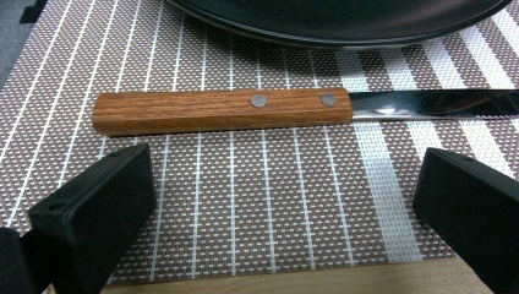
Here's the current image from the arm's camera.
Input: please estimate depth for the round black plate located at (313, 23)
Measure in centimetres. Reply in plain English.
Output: The round black plate located at (313, 23) lies at roughly 12.2cm from the camera.
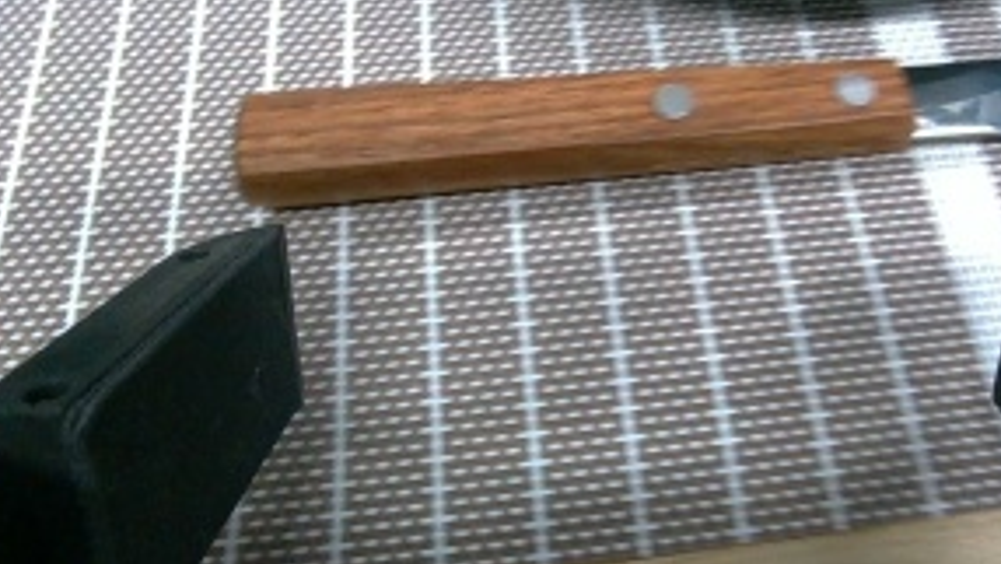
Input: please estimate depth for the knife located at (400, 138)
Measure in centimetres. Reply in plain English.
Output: The knife located at (400, 138) lies at roughly 10.5cm from the camera.
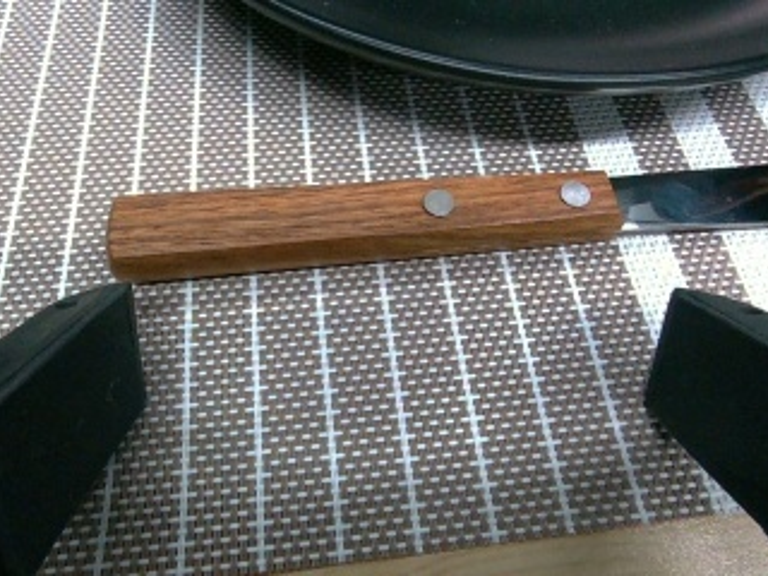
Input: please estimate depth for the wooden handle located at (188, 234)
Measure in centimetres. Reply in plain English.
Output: The wooden handle located at (188, 234) lies at roughly 9.5cm from the camera.
